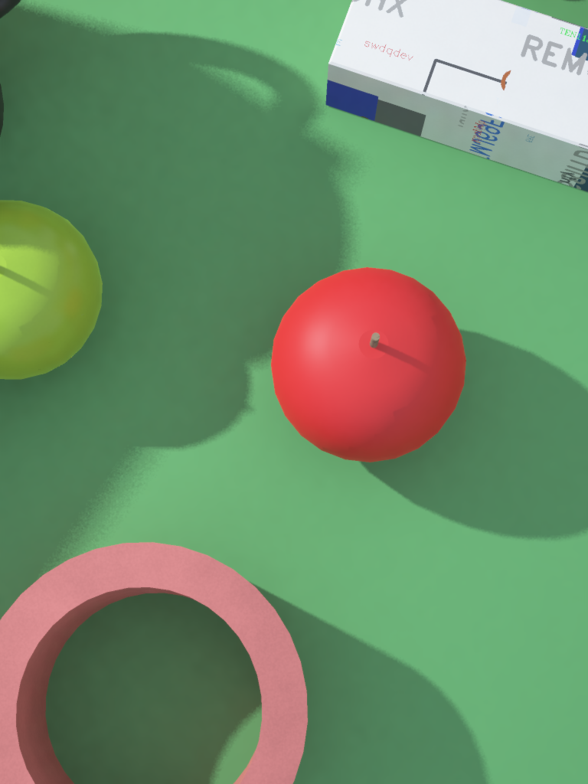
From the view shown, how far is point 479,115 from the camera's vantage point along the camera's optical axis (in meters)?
0.444

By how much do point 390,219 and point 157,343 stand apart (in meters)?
0.098

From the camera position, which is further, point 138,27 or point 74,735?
point 138,27

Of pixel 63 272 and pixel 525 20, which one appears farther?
pixel 525 20

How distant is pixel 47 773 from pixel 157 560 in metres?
0.080

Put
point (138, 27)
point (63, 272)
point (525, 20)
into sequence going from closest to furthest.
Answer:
point (63, 272) → point (525, 20) → point (138, 27)

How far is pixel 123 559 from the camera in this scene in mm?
400

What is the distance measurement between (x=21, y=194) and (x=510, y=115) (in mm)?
182

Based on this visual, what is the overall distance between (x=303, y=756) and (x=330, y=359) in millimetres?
140

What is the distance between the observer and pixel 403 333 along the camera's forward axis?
40.2cm

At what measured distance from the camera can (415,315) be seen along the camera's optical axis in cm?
40.6

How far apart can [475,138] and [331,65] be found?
6.0 centimetres

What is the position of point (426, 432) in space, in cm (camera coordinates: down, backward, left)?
(1.3, -41.5, -4.3)

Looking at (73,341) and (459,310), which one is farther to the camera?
(459,310)

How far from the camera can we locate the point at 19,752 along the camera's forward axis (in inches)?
15.28

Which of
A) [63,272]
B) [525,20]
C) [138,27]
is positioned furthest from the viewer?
[138,27]

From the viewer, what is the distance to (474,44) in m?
0.446

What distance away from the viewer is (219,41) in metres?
0.486

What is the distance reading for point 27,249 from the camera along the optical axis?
16.21 inches

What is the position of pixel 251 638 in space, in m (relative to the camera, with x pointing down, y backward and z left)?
(0.077, -0.395, 0.013)

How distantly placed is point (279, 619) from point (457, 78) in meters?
0.197

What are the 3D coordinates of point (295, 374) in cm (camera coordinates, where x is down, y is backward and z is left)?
(-0.6, -40.9, 0.0)

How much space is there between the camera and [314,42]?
0.486 m
